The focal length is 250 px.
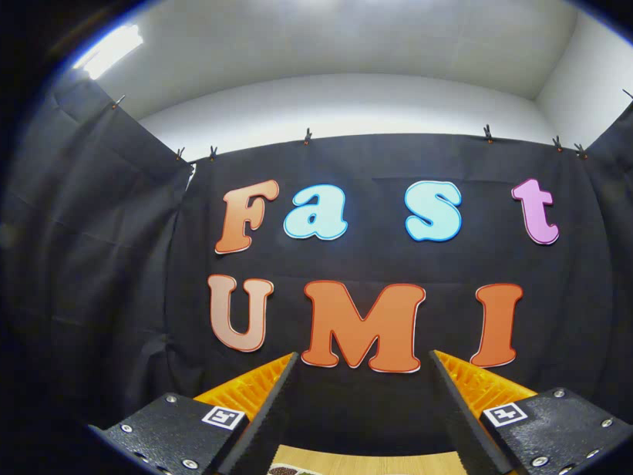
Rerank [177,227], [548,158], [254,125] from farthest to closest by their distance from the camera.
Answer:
[254,125]
[177,227]
[548,158]

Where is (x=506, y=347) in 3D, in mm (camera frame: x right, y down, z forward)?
(537, 371, 514)

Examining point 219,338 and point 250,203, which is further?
point 250,203

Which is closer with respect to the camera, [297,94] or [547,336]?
[547,336]

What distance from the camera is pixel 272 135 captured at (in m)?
1.48

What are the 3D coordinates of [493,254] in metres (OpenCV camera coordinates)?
(0.525, 0.052, 0.624)

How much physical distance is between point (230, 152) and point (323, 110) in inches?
28.26

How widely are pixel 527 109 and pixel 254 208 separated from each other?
207.7cm

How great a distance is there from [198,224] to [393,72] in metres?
1.85

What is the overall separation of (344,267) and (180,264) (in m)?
0.71

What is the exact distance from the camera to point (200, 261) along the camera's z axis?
3.188 ft

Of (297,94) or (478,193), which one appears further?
(297,94)

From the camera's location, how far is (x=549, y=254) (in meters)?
0.55

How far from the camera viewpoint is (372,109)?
140.8 cm

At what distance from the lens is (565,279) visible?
1.641ft

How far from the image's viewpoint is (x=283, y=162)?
1030mm

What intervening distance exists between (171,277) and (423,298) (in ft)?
3.24

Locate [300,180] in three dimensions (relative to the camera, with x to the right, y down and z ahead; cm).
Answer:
(-6.8, -24.9, 95.5)

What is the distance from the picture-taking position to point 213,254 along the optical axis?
961 mm

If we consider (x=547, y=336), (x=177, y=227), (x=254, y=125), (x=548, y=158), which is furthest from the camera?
(x=254, y=125)

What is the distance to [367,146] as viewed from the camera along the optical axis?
92.7 cm

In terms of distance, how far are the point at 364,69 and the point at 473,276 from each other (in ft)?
6.28

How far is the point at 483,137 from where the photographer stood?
787 mm
